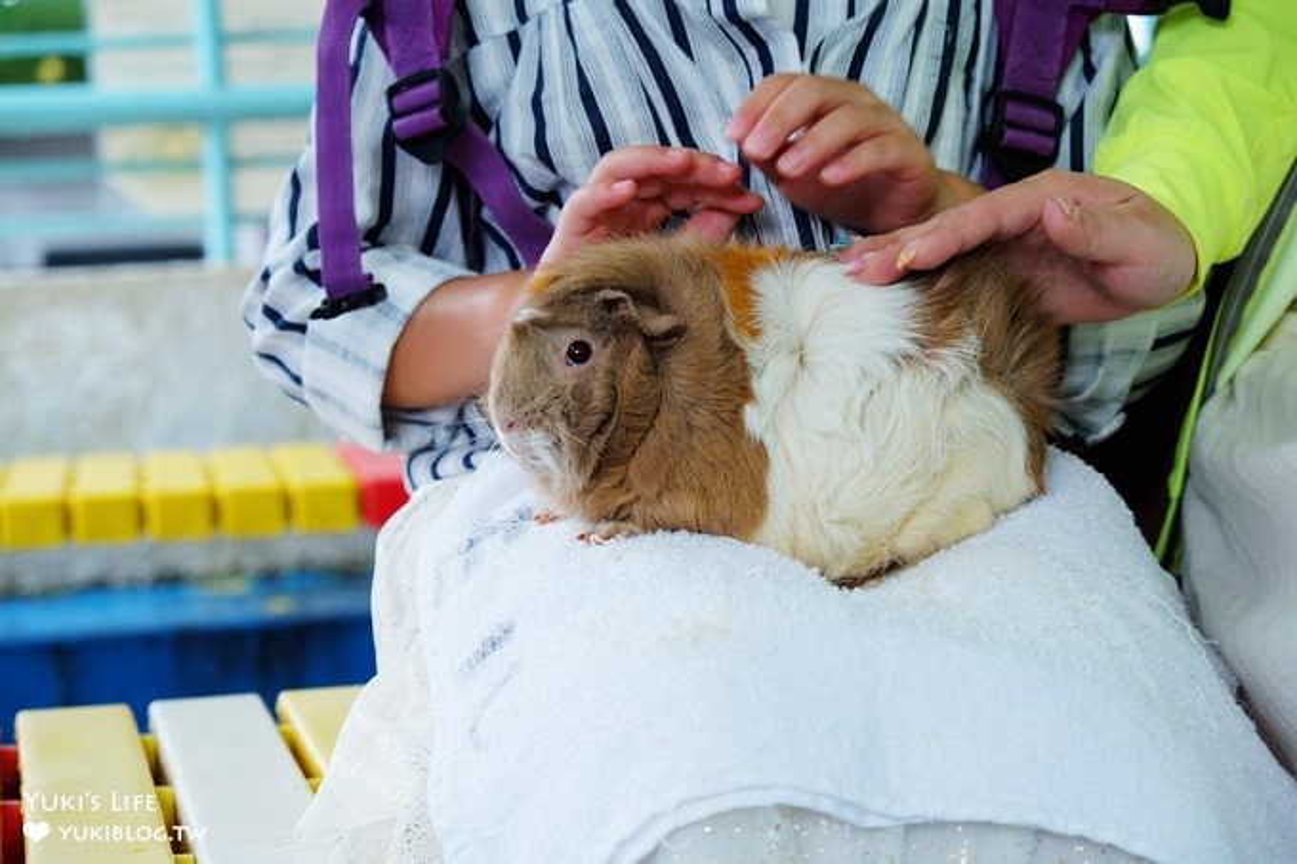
In the real world, the longest dimension of the brown and white guinea pig at (775, 399) is about 241 millimetres.
The backpack strap buckle at (426, 113) is approximately 36 millimetres in width.
From the image, the width of the brown and white guinea pig at (775, 399) is estimated at 128 millimetres.
Measured from the camera, the brown and white guinea pig at (775, 399) is 1091 millimetres away.
The distance of the brown and white guinea pig at (775, 399) from the backpack strap buckle at (426, 113) is about 256 millimetres.
